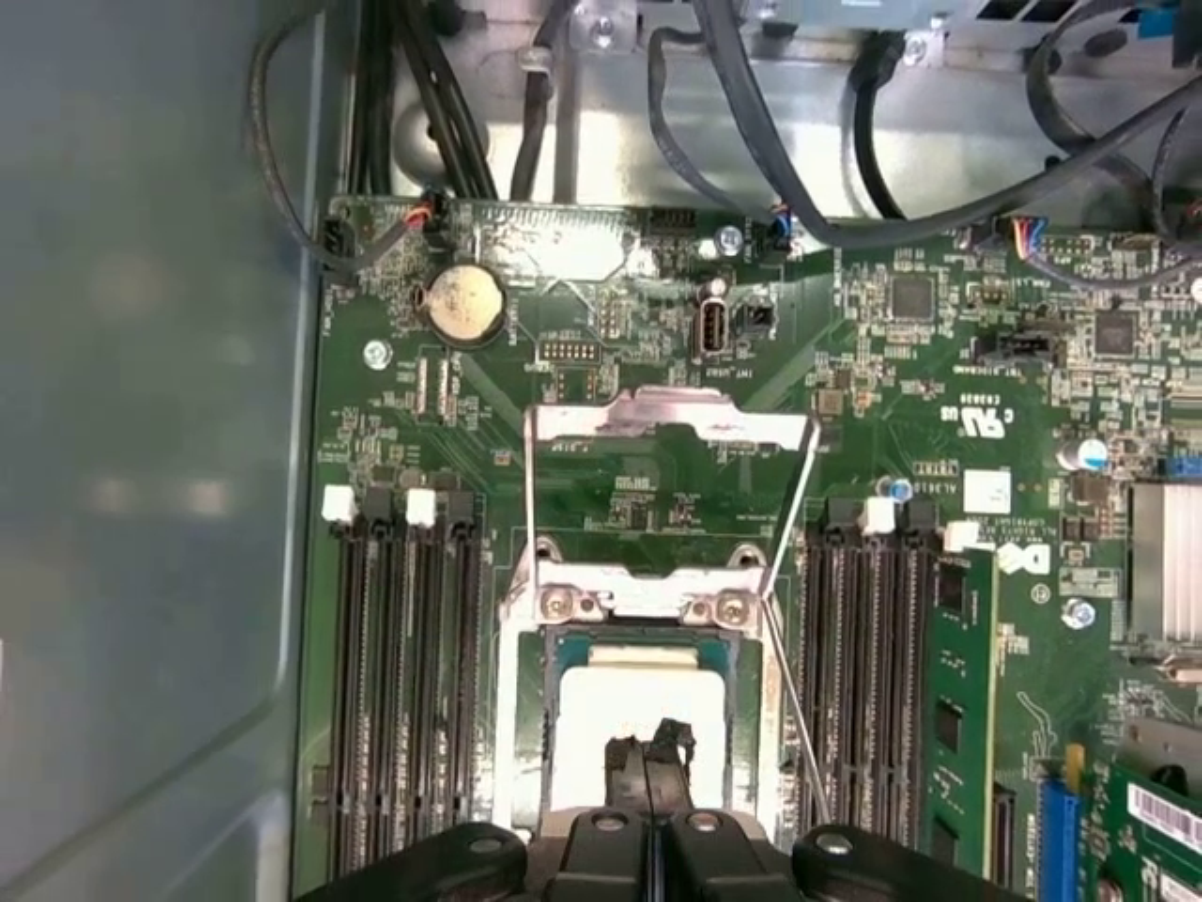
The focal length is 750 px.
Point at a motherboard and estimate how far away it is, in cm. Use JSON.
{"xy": [986, 602], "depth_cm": 17.4}
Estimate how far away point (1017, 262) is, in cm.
20.9
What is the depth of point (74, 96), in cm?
10.7
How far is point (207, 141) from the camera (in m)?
0.145
